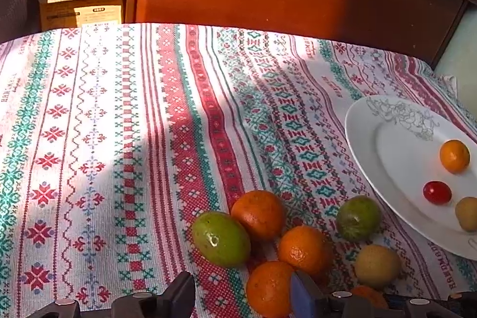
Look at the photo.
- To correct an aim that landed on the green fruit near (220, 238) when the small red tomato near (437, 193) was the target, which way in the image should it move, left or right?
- right
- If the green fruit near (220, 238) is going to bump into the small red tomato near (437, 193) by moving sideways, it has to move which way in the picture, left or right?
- right
